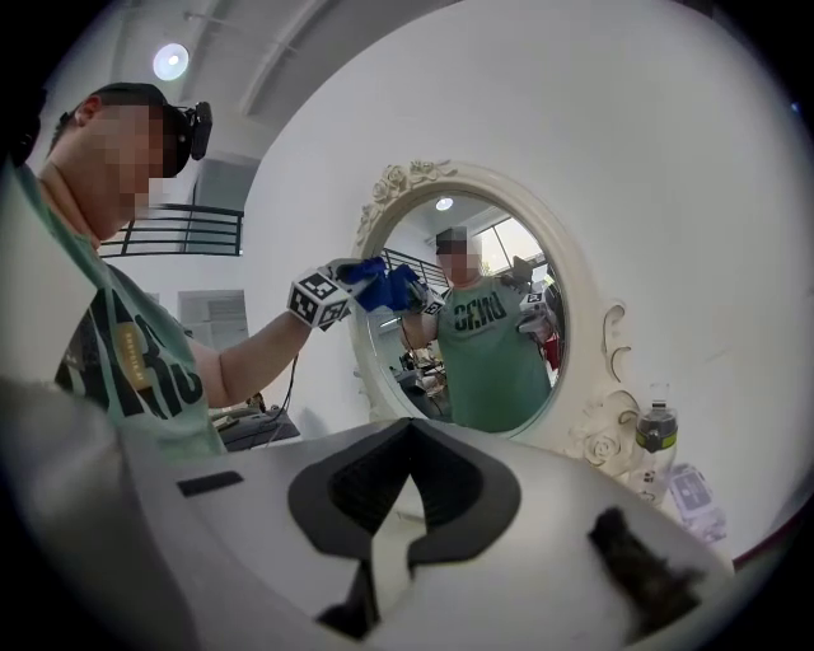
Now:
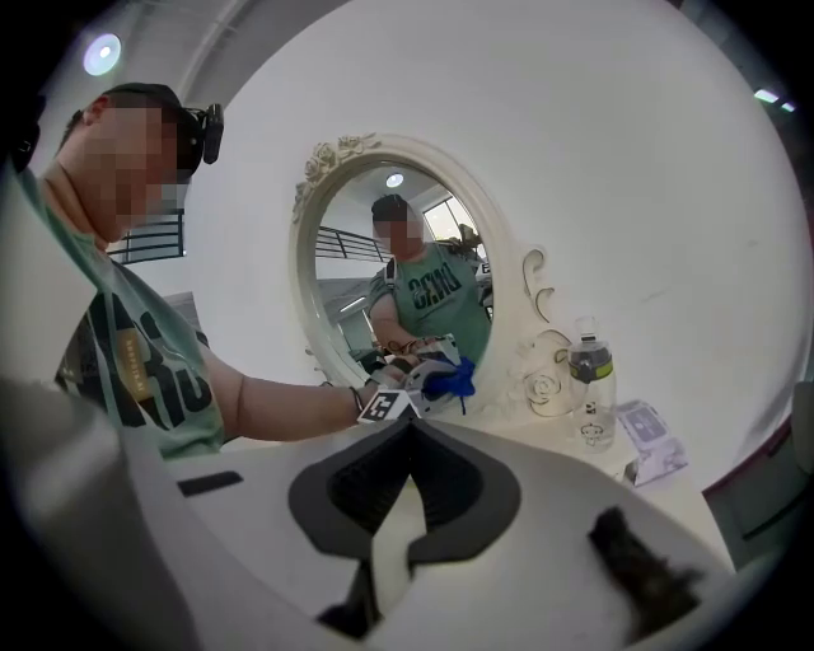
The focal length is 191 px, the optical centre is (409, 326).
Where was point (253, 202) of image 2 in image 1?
[316, 217]
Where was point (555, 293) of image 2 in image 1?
[630, 351]
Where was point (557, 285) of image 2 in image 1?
[633, 343]
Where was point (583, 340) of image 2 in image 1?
[653, 406]
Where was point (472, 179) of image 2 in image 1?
[556, 221]
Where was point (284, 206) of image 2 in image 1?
[348, 225]
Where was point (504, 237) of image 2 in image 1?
[586, 287]
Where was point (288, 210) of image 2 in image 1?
[352, 231]
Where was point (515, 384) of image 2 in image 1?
[575, 442]
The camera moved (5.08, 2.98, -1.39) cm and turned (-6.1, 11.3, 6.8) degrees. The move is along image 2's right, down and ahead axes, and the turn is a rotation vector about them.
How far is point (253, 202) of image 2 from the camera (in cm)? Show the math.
Match in image 1: (316, 217)
Lens distortion: too large to triangulate
Depth ≈ 48.6 cm
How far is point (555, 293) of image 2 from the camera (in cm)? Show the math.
Match in image 1: (630, 351)
Lens distortion: too large to triangulate
Depth ≈ 25.7 cm
